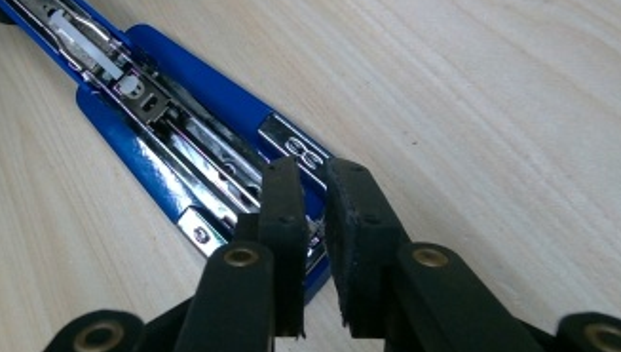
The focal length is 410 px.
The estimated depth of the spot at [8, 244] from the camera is 172 mm.
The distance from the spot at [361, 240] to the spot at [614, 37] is 129 mm.
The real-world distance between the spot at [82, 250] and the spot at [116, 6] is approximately 118 mm.
